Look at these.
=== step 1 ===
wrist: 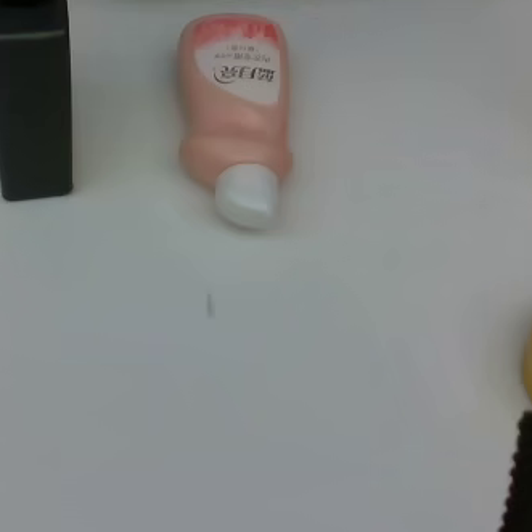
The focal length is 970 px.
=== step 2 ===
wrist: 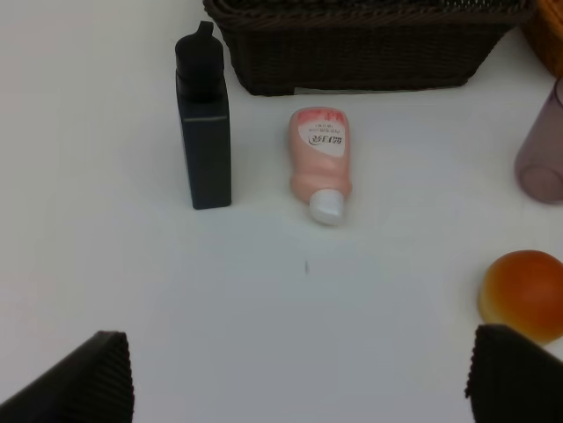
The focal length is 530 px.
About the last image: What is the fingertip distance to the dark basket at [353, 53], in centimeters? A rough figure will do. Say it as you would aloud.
Forty-one centimetres
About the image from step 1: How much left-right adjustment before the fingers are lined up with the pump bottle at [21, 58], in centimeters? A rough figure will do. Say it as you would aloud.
Left by six centimetres
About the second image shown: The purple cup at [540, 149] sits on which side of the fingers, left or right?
Right
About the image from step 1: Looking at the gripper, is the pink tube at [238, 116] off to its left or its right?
Right
